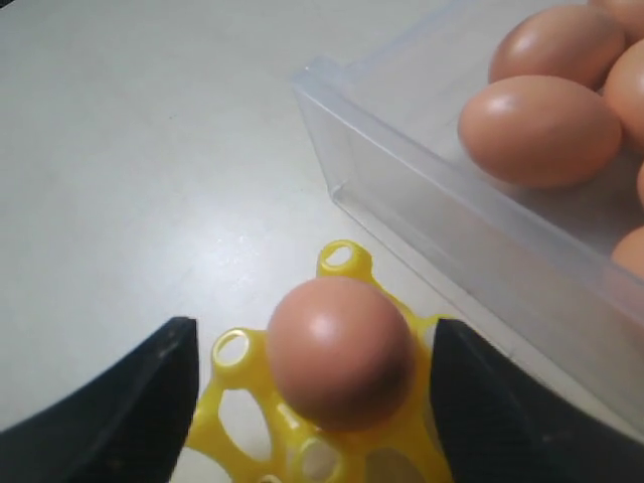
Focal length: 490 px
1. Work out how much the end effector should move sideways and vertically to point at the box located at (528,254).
Right 5.6 centimetres and up 1.7 centimetres.
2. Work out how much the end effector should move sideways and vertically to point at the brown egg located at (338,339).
Right 0.5 centimetres and up 0.0 centimetres.
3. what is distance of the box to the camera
13.2 centimetres.
